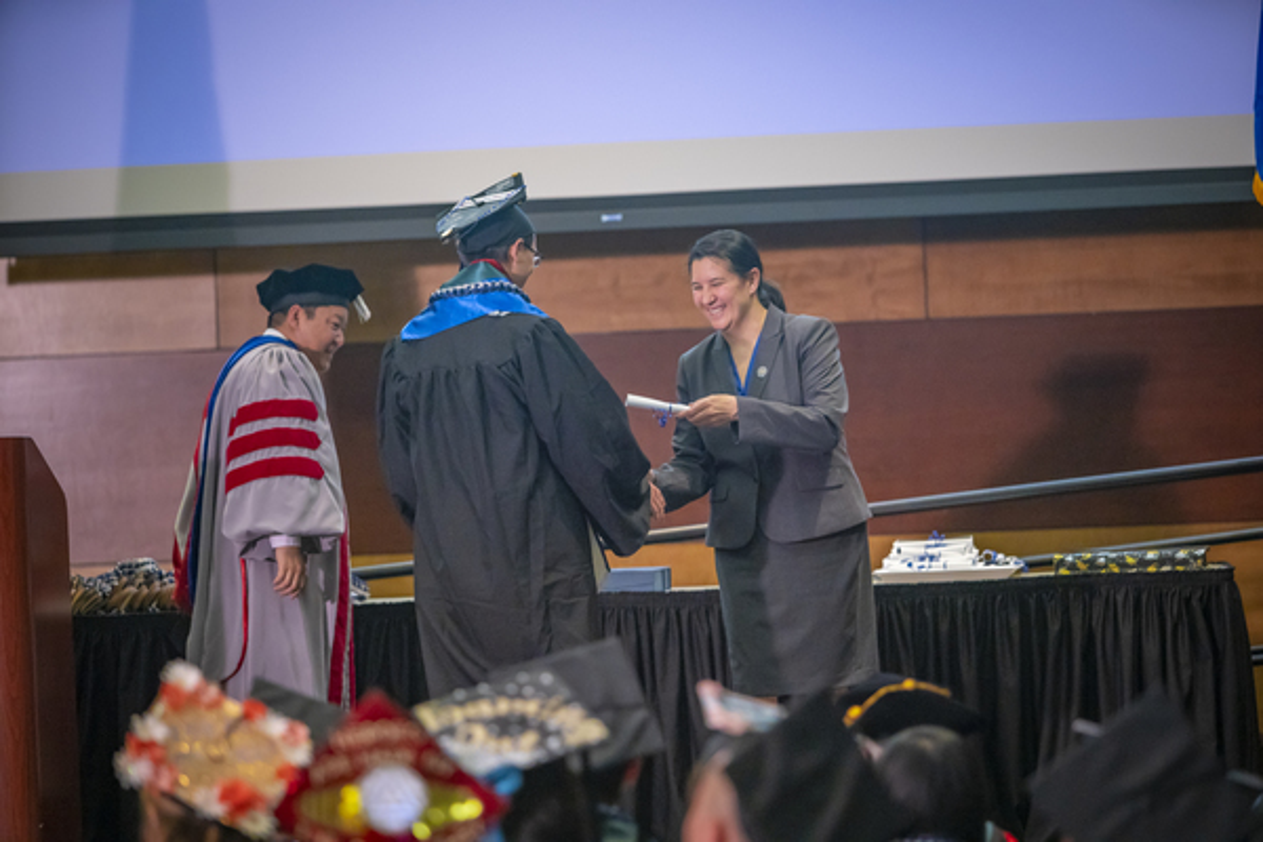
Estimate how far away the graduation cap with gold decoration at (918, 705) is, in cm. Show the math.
Edge pixels: (843, 722), (982, 715)
Real size ≈ 29.4 cm
Size in pixels = √((982 - 843)² + (722 - 715)²) = 139 px
Focal length ≈ 3420 px
Distance from the camera = focal length × real size / size in pixels = 3420 × 29.4 / 139 = 723.4 cm
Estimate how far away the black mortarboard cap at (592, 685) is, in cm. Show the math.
Edge pixels: (489, 680), (620, 641)
Real size ≈ 23.6 cm
Size in pixels = √((620 - 489)² + (680 - 641)²) = 137 px
Distance from the camera = focal length × real size / size in pixels = 3420 × 23.6 / 137 = 589.1 cm
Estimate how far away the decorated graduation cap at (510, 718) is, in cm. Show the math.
Edge pixels: (413, 712), (608, 735)
Real size ≈ 32.3 cm
Size in pixels = √((608 - 413)² + (735 - 712)²) = 196 px
Distance from the camera = focal length × real size / size in pixels = 3420 × 32.3 / 196 = 563.6 cm
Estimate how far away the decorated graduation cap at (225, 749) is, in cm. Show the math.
Edge pixels: (133, 718), (286, 795)
Real size ≈ 27.0 cm
Size in pixels = √((286 - 133)² + (795 - 718)²) = 171 px
Distance from the camera = focal length × real size / size in pixels = 3420 × 27.0 / 171 = 540.0 cm
